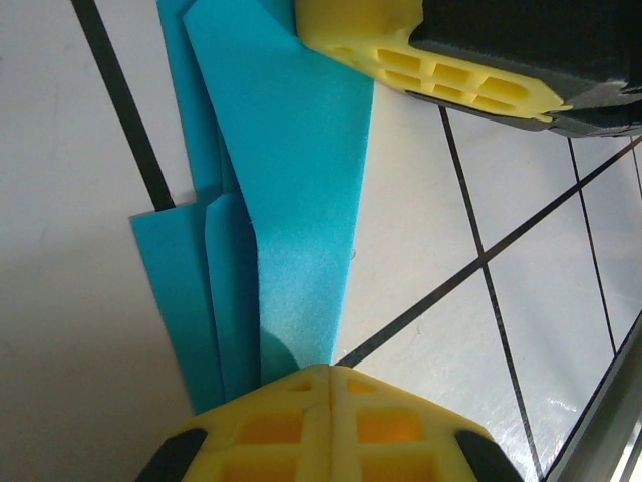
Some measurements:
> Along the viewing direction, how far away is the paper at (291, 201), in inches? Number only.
3.7
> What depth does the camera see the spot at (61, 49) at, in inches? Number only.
2.7
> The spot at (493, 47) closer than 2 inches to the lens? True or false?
False.
